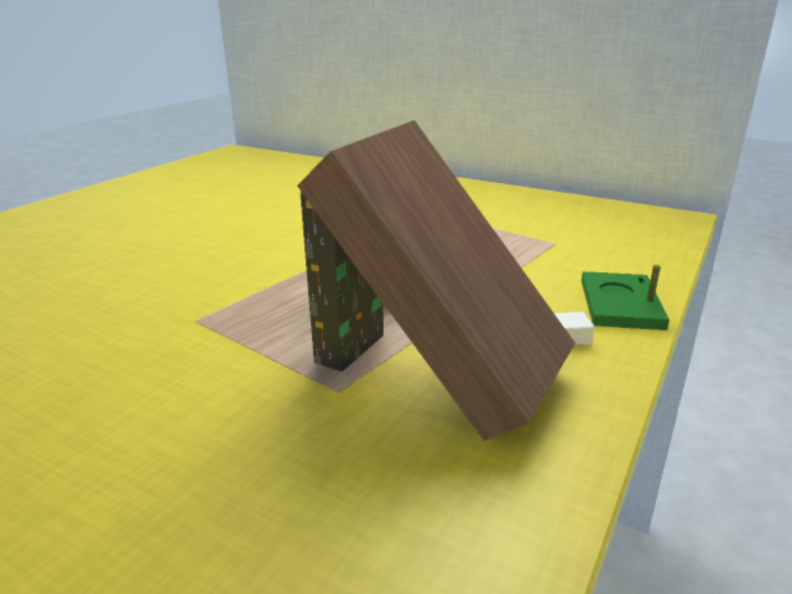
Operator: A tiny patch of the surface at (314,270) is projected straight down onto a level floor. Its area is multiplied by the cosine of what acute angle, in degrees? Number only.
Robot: 90
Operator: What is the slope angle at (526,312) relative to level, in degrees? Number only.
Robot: 48
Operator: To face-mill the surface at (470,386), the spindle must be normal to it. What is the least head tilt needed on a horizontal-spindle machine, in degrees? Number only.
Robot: 0
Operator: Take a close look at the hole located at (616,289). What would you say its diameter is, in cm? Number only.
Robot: 3.6
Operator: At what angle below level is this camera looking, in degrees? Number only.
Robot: 27
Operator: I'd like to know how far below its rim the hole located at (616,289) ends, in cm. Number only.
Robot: 0.4
